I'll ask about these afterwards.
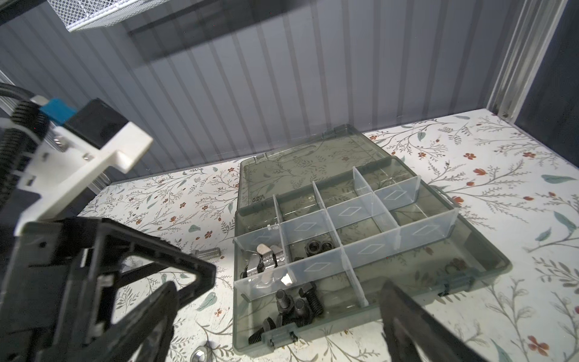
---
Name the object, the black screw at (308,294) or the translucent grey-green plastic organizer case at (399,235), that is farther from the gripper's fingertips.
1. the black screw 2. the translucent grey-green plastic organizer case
2.
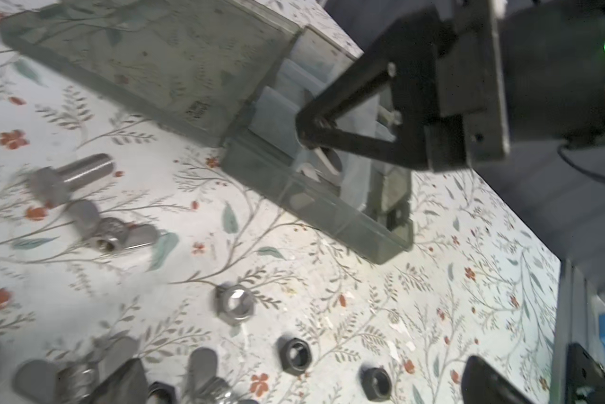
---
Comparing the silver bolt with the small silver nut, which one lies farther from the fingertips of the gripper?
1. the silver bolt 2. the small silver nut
1.
